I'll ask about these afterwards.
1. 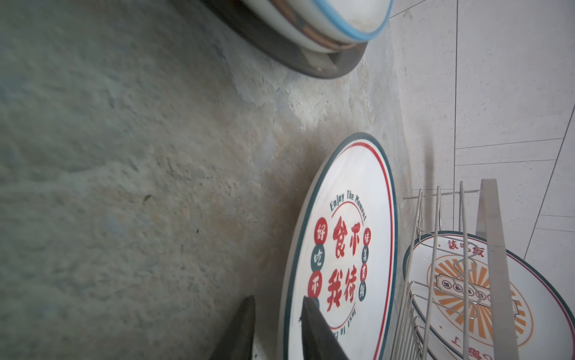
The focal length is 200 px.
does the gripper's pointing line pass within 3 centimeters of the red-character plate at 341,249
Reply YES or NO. NO
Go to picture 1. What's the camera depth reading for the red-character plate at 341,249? 16.2 centimeters
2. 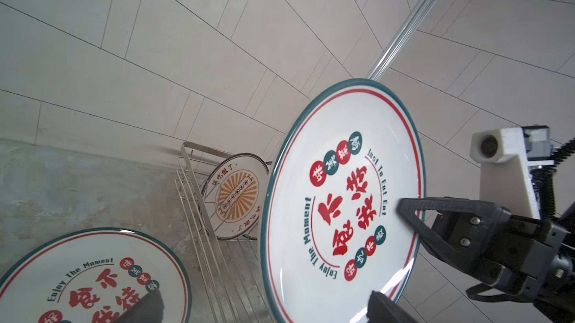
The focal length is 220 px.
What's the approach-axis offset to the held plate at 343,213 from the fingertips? 9.3 centimeters
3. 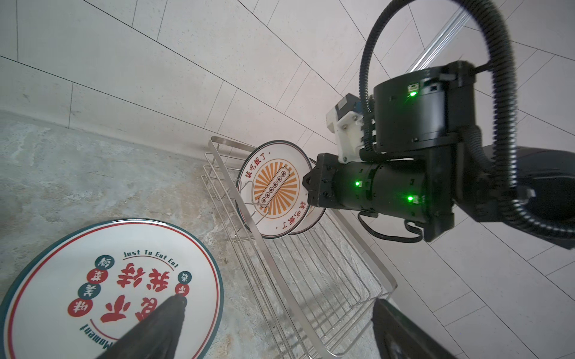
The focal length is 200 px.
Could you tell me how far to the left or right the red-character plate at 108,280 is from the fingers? left: 19.6 centimeters
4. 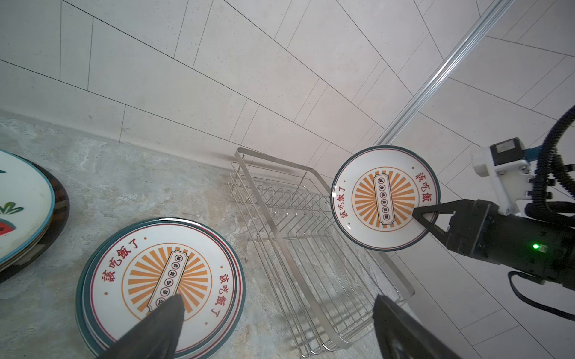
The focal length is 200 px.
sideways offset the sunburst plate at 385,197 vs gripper right: 20.1 centimeters
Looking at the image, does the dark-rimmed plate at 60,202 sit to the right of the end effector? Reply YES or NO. NO
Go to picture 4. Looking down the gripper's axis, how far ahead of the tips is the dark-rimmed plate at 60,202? 17.5 centimeters
